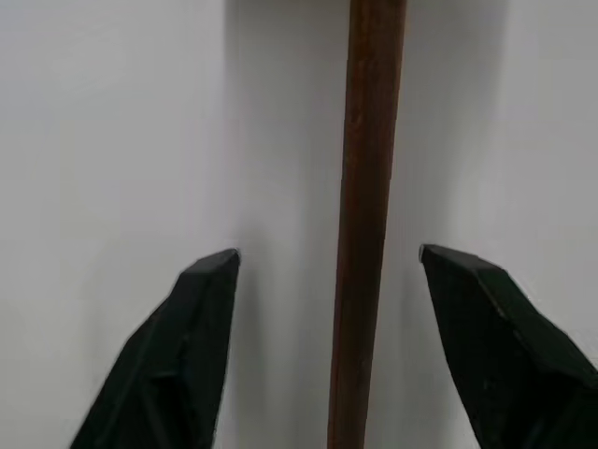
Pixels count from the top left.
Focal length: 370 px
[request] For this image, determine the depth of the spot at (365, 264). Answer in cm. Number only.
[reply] 9.1
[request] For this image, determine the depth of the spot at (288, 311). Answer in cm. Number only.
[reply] 12.3
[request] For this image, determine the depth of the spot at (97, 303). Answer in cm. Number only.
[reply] 12.0
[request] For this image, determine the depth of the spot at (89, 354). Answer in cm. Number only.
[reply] 12.3
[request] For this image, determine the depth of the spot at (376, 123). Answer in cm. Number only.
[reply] 8.1
